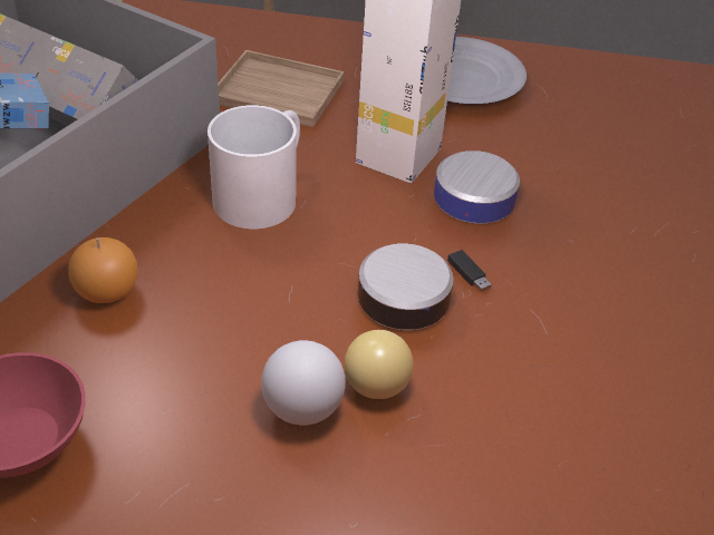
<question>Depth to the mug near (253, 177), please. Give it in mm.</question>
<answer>878</answer>
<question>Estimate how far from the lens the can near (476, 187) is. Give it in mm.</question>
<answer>931</answer>
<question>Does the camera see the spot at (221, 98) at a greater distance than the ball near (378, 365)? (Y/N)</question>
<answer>Y</answer>
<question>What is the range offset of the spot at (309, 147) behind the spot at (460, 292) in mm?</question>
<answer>154</answer>
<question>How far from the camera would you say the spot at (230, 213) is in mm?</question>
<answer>914</answer>
